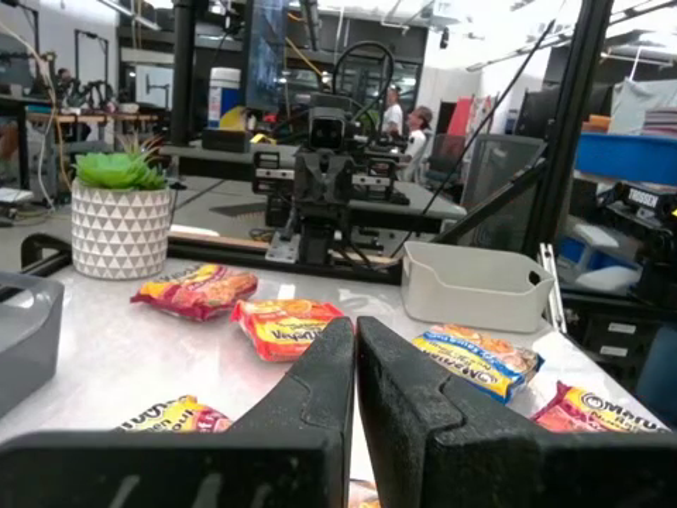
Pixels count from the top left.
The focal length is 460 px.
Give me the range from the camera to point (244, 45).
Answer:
98.1 cm
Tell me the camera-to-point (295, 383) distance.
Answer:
7.0 cm
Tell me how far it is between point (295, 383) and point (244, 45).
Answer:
104.5 cm
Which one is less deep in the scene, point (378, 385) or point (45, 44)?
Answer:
point (378, 385)
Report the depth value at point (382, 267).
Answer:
77.7 cm
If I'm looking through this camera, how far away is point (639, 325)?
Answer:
80.2 cm
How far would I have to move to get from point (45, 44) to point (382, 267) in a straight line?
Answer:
510.6 cm
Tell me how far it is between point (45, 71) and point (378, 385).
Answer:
466.4 cm
